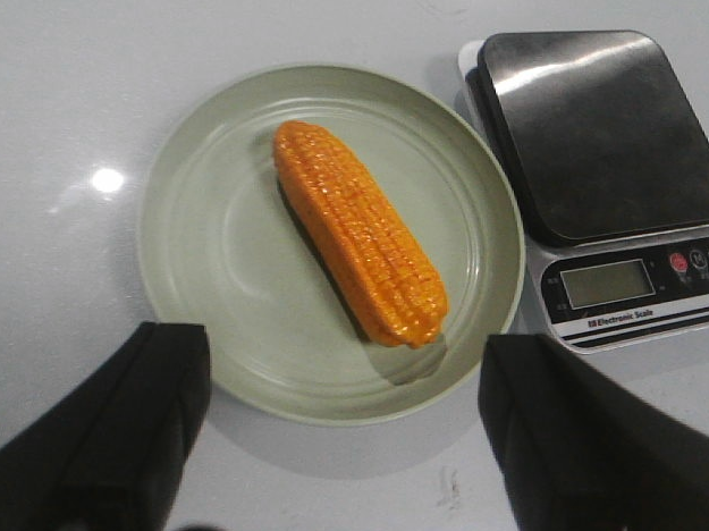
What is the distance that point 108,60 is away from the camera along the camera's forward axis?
0.316 metres

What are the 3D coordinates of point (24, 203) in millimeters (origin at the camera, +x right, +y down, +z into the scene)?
(-164, -31, 277)

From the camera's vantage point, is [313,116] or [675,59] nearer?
[313,116]

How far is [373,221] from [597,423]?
191 mm

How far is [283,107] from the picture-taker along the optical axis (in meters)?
0.313

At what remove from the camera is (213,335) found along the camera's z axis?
0.855ft

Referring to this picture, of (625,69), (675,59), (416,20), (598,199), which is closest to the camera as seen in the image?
(598,199)

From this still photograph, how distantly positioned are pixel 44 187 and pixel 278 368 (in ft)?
0.494

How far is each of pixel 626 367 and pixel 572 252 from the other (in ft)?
0.241

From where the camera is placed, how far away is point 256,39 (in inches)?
13.54

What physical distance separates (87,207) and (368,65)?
19.0 centimetres

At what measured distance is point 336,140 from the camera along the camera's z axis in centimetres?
28.8

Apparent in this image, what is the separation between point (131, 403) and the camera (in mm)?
86

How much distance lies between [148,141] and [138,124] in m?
0.012

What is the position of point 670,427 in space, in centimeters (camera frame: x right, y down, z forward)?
(4.3, 2.2, 7.8)

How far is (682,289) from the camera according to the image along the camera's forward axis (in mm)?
319

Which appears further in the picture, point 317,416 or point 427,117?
point 427,117

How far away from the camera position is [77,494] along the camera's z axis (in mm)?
71

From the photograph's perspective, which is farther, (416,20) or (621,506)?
(416,20)

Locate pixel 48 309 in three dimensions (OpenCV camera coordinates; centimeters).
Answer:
(-14.3, 2.0, 26.3)

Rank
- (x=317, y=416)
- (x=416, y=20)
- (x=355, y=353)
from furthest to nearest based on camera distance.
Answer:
(x=416, y=20) > (x=355, y=353) > (x=317, y=416)

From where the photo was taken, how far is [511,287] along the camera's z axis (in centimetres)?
29.1

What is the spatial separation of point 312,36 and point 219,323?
200 millimetres
